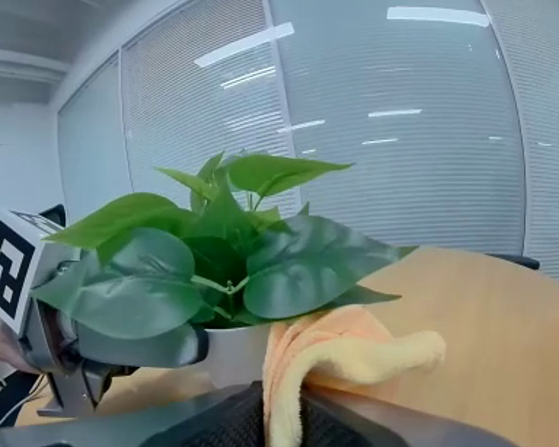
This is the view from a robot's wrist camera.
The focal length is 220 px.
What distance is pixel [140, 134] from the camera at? About 125.3cm
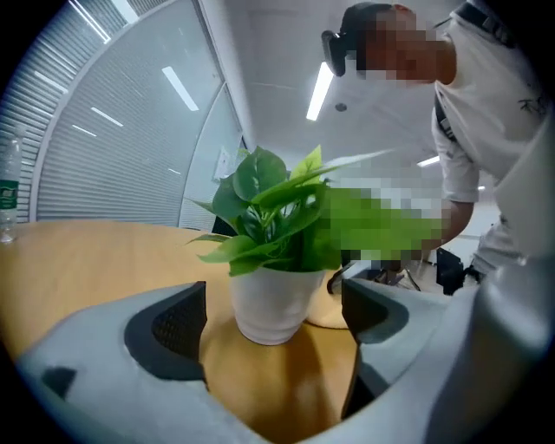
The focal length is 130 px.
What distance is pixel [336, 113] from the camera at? About 196.8cm
